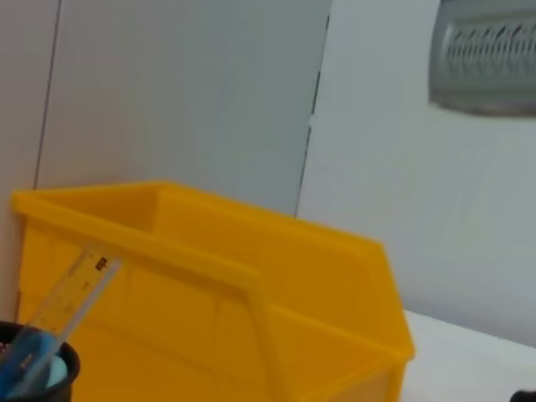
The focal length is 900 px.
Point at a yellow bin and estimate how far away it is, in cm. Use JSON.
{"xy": [219, 320], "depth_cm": 46.4}
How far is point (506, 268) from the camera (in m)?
0.844
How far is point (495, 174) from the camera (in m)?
0.845
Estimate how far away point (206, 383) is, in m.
0.473
